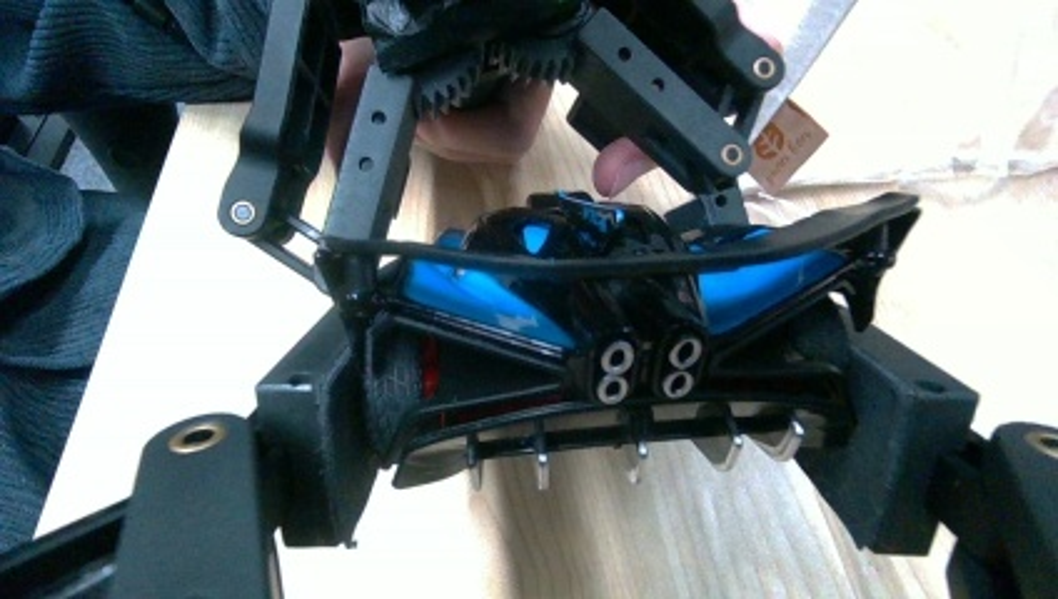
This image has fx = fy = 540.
(1) would the paper tag at (x=792, y=138) be more than 3.3 cm across
Return a boolean.
Solution: False
